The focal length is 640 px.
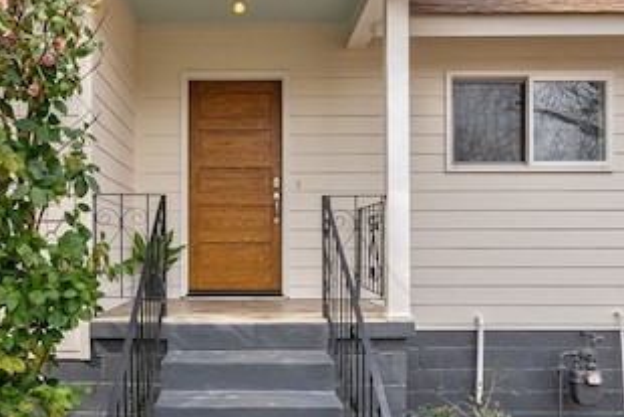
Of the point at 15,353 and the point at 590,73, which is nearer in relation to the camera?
the point at 15,353

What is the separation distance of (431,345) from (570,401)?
1.25 metres

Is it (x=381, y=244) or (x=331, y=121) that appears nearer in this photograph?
(x=381, y=244)

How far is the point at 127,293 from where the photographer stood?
504 centimetres

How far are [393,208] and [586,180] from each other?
231cm

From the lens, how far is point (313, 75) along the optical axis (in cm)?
588

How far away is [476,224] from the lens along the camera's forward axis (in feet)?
18.6

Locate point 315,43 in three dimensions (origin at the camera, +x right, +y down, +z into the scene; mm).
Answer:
(1, -1470, 5876)

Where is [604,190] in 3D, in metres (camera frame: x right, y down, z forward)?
(2.45, -0.13, 5.75)

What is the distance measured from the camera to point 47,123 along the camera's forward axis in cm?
263

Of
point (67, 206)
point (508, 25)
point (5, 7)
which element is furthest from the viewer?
point (508, 25)

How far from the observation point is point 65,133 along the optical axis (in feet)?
8.69

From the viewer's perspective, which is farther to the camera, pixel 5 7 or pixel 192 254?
pixel 192 254

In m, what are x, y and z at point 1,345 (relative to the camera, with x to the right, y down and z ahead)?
(-1.25, 0.55, 2.40)

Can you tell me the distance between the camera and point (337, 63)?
591 centimetres

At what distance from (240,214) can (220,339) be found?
79.5 inches

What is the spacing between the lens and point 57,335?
8.52 ft

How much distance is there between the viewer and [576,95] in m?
5.86

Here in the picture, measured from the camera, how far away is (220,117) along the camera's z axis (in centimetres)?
585

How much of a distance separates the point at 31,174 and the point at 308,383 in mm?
1992

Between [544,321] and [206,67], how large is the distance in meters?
3.71

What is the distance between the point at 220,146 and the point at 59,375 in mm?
2639

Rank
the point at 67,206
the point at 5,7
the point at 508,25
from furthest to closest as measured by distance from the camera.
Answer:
the point at 508,25 → the point at 67,206 → the point at 5,7
